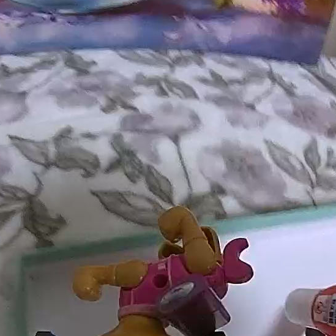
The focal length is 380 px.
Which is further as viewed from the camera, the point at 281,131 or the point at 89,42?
the point at 89,42

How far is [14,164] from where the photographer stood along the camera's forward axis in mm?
271

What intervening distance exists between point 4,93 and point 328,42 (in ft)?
1.403

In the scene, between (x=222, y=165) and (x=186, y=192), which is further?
(x=222, y=165)

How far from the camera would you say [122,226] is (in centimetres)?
25.2

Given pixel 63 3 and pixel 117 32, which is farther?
pixel 117 32

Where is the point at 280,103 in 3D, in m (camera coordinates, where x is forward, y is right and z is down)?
(0.370, 0.115, -0.068)

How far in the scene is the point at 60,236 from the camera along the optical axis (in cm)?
24.0

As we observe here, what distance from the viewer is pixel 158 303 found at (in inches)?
3.99

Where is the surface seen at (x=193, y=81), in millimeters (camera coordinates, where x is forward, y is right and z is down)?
(370, 26, -88)

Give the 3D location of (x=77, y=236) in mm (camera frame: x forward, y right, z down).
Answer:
(242, -60, 44)

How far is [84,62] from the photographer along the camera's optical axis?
36.9cm

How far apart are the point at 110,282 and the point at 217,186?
176 mm

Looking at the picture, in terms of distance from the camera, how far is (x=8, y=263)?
0.221m

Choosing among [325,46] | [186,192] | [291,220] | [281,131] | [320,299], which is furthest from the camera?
[325,46]

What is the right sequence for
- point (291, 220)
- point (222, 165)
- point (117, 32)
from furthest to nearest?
point (117, 32) > point (222, 165) > point (291, 220)

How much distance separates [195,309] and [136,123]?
0.763ft

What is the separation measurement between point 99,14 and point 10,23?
0.301ft

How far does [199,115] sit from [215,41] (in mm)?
120

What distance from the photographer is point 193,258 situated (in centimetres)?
11.1

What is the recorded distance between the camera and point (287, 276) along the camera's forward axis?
242mm

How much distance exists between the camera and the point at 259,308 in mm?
224

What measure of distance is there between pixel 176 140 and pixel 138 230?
0.092m
